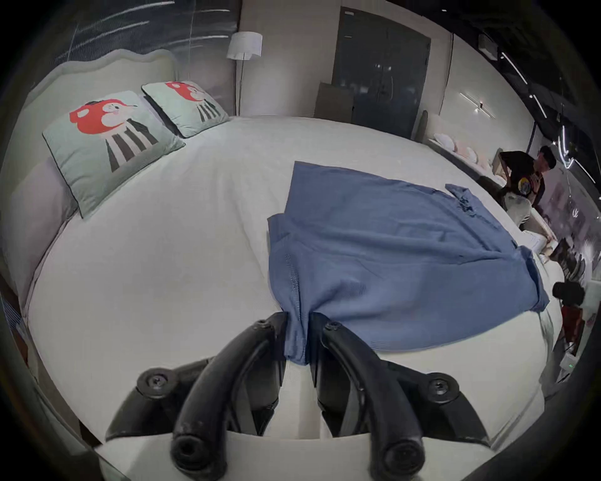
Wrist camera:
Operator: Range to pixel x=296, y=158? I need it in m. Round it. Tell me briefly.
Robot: Somewhere near 0.38 metres.
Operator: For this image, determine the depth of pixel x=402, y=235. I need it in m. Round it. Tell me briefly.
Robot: About 0.22 metres from the camera.
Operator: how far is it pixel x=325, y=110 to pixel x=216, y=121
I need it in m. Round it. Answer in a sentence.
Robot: That's roughly 1.26 metres.
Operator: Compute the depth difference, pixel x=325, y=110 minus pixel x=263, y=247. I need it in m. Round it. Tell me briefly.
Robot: Roughly 1.30 metres farther from the camera.
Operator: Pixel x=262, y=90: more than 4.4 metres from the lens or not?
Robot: Nope.
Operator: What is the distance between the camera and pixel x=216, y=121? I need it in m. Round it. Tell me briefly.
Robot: Looks like 0.71 metres.
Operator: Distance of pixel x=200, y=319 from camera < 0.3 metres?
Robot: Yep.
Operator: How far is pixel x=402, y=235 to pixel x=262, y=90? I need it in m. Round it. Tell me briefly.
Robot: About 2.73 metres apart.
